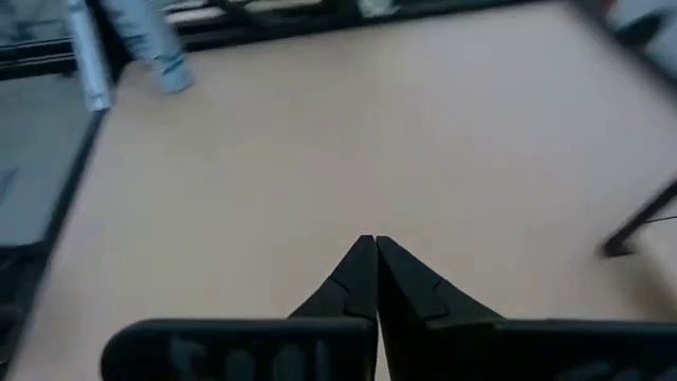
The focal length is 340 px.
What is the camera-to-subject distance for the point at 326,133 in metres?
0.414

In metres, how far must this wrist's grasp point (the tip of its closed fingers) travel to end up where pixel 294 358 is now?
0.077

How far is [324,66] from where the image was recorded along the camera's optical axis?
0.497 meters

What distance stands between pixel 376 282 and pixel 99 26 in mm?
606

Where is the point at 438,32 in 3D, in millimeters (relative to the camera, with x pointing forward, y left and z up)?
(526, -152, 247)

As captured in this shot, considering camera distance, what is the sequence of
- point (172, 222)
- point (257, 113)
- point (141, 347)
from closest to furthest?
point (141, 347) < point (172, 222) < point (257, 113)

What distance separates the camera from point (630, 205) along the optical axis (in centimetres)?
32.2

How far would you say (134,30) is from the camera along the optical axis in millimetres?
404

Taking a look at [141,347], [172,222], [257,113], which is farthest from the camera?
[257,113]

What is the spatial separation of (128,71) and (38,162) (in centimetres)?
19.2

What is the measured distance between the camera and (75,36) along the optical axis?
46.4 centimetres

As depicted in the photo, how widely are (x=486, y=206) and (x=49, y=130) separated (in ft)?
1.906

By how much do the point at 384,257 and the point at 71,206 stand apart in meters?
0.432

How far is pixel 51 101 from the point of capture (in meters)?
0.525

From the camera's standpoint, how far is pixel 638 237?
264mm

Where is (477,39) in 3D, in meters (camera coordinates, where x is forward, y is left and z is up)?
(0.505, -0.204, 0.227)

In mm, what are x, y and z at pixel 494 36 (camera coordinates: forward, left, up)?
(505, -230, 232)

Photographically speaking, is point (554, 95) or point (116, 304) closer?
point (116, 304)

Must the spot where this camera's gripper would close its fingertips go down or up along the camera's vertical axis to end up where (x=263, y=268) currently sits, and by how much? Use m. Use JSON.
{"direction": "down", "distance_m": 0.053}

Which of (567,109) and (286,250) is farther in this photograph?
(567,109)

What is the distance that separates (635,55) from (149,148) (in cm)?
64.7

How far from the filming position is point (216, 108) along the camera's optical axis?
0.461m

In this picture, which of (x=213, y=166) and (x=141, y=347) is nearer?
(x=141, y=347)

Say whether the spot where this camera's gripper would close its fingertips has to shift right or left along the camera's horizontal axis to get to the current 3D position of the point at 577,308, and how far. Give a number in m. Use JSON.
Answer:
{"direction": "right", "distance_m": 0.181}

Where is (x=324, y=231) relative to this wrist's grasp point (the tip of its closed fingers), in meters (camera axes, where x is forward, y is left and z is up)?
(0.227, 0.026, -0.020)

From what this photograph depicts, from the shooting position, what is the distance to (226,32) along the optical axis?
0.543 m

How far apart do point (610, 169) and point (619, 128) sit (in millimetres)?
67
